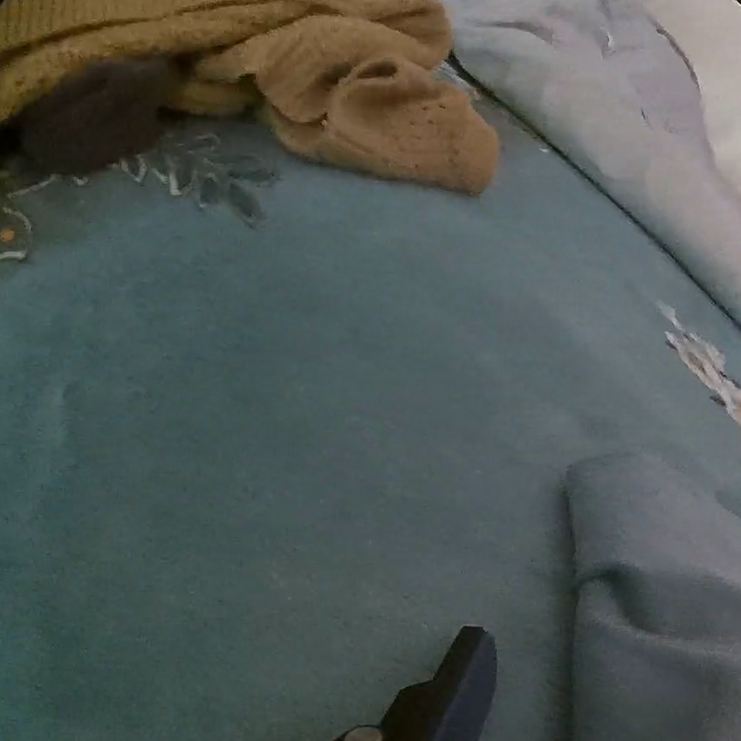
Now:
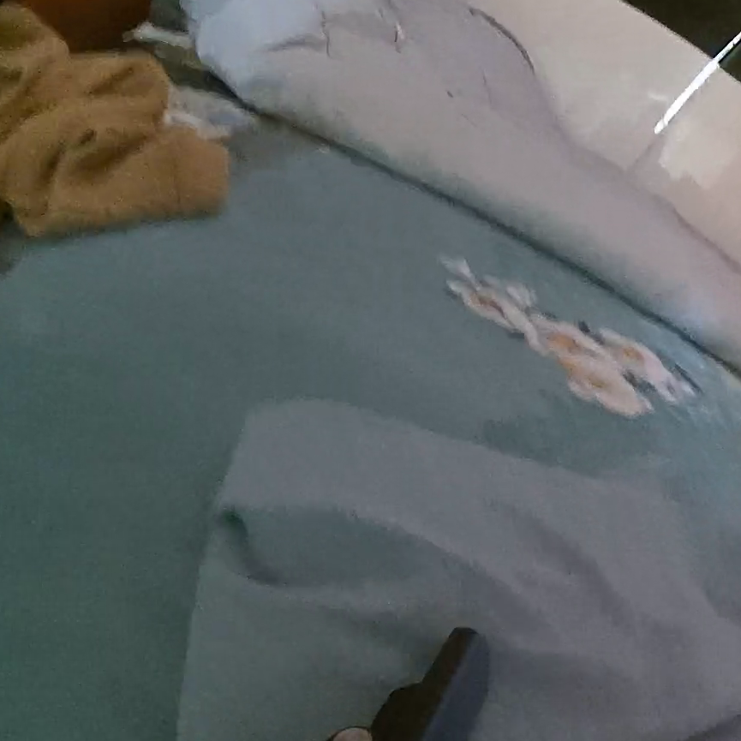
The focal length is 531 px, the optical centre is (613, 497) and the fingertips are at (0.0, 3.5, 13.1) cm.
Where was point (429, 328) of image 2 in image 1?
[665, 380]
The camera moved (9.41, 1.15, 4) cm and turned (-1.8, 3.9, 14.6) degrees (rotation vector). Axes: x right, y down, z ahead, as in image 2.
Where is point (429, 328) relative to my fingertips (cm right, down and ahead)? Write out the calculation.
Same point in image 1: (665, 380)
Lens distortion: too large to triangulate
Depth by eye ≈ 27.9 cm
Right of the camera ≈ -10.5 cm
Down from the camera ≈ -9.6 cm
Offset = (right, down, depth) − fingertips = (-10.5, -9.6, 27.9) − (0.0, 3.5, 13.1) = (-10.5, -13.1, 14.8) cm
Would the fingertips close on that exact spot? no
